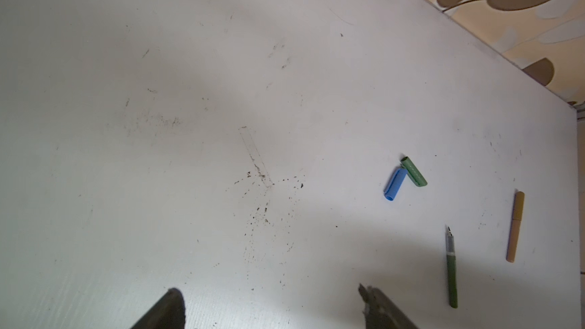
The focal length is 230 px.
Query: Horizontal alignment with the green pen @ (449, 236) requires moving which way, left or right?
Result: right
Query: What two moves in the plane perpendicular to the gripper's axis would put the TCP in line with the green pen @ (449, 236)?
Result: right 30.8 centimeters and down 18.0 centimeters
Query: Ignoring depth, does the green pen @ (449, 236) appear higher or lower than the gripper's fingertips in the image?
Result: higher
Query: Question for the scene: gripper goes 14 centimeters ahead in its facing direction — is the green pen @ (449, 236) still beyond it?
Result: yes
